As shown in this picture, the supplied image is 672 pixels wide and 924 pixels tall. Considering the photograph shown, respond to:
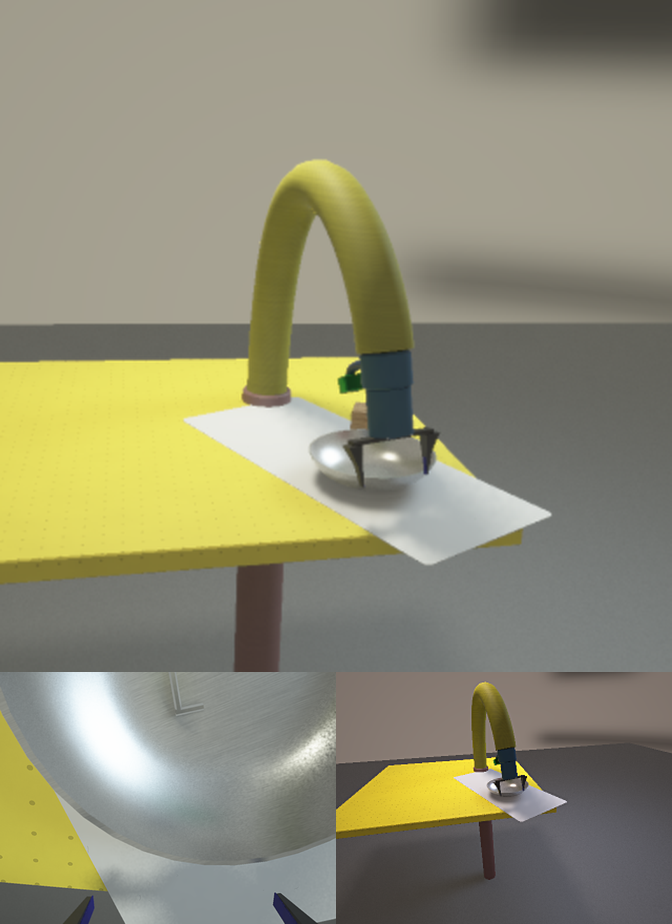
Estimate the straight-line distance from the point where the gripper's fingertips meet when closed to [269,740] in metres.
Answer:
0.10

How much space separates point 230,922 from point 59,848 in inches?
5.99

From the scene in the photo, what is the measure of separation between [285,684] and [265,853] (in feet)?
0.28

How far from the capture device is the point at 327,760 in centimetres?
12.8

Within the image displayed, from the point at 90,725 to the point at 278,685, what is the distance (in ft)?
0.30

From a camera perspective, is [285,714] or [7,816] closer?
[285,714]

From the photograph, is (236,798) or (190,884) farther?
(190,884)

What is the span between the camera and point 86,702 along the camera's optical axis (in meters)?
0.11

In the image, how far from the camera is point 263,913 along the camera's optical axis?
207 mm

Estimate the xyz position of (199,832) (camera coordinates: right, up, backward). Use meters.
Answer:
(0.017, -0.018, -0.130)

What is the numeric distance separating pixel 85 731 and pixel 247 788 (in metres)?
0.09

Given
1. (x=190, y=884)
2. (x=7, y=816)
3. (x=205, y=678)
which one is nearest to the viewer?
(x=205, y=678)

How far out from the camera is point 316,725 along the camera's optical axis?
12.7 cm

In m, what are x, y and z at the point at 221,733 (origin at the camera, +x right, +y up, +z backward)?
(0.028, 0.034, -0.129)

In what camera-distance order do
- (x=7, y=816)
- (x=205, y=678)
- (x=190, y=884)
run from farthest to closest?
(x=190, y=884) > (x=7, y=816) > (x=205, y=678)

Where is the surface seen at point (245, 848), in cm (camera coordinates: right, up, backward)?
(4.0, -2.6, -12.6)

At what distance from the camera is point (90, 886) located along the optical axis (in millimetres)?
182

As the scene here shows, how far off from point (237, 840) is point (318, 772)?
0.184 ft

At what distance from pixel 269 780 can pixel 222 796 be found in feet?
0.09

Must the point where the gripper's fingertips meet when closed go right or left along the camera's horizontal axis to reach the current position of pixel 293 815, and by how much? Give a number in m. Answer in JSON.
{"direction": "right", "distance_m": 0.058}

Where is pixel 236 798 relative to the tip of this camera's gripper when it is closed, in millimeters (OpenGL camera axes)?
(29, 52, -11)

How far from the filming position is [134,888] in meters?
0.18

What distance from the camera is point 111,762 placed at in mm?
118

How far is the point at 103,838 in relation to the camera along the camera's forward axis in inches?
6.34

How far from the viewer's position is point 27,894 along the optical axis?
4.400ft
